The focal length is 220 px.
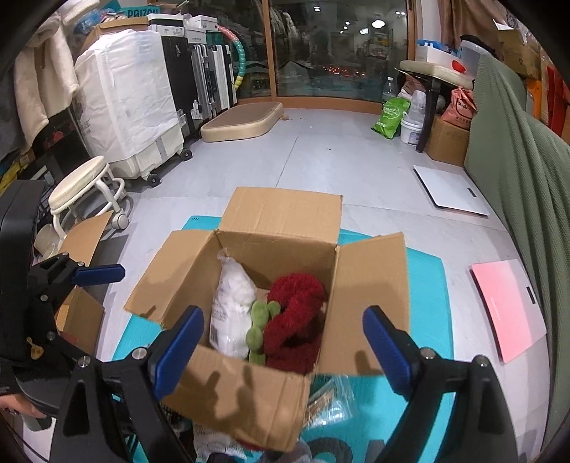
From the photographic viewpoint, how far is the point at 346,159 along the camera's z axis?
74.0 cm

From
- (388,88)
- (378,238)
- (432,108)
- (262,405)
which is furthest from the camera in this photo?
(388,88)

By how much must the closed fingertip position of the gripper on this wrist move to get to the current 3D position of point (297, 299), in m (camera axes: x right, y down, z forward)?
(0.017, 0.033, 0.149)

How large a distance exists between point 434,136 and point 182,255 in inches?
40.22

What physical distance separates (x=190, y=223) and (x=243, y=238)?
11.73 inches

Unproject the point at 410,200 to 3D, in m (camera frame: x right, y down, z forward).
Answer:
(0.375, -0.134, 0.557)

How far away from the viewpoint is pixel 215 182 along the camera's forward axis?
67.9 centimetres

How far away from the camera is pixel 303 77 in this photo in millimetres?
1466

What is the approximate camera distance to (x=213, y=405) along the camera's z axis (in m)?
0.15

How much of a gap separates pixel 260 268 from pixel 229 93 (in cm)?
138.0

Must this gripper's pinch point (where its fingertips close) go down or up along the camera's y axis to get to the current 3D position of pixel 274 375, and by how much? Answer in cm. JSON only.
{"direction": "down", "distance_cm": 7.5}

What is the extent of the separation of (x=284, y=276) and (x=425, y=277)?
0.28m

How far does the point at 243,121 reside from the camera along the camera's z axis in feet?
3.10

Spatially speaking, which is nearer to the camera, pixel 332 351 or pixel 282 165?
pixel 332 351

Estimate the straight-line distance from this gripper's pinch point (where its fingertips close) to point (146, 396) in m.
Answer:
0.09

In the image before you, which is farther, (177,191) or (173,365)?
(177,191)

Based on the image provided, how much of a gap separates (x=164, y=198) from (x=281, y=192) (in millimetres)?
526

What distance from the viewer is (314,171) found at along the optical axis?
0.68m

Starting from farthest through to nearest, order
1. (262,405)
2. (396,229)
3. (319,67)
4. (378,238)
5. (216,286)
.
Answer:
(319,67), (396,229), (216,286), (378,238), (262,405)

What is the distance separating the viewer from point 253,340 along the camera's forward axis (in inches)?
10.73

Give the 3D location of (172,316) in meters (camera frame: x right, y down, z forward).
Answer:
(-0.125, 0.079, 0.217)

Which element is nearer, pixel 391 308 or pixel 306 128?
pixel 391 308

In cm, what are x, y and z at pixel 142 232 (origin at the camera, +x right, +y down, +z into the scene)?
(-40.8, -4.0, 54.2)

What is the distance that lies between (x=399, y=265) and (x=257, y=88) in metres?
2.06

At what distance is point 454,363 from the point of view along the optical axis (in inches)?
2.27

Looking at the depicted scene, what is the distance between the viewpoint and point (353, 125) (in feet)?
3.37

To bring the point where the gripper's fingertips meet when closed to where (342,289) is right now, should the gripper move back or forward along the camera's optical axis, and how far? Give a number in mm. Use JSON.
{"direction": "forward", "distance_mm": 83}
